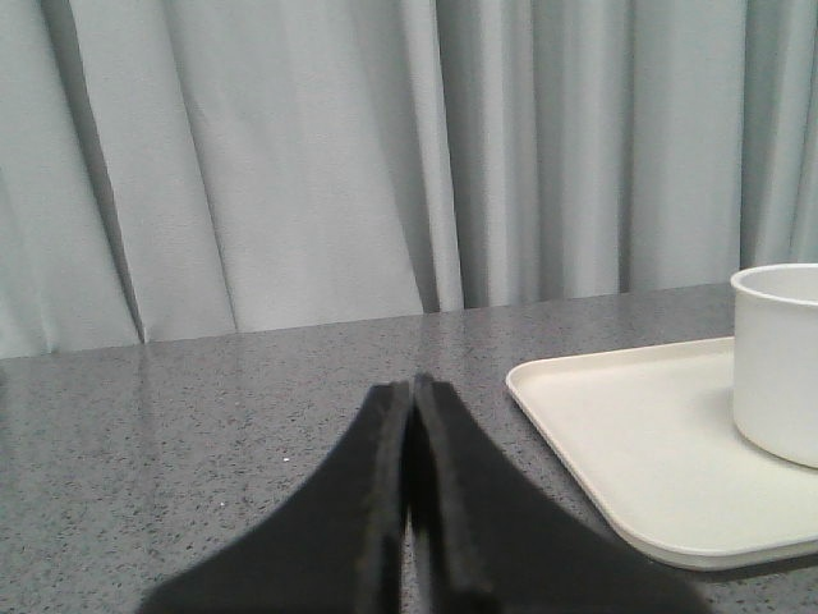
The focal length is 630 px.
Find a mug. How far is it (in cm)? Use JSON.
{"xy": [780, 358], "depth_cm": 30.7}
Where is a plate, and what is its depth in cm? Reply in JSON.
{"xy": [639, 435], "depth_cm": 36.1}
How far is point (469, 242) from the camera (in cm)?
67.2
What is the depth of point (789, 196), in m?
0.69
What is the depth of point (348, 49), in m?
0.58
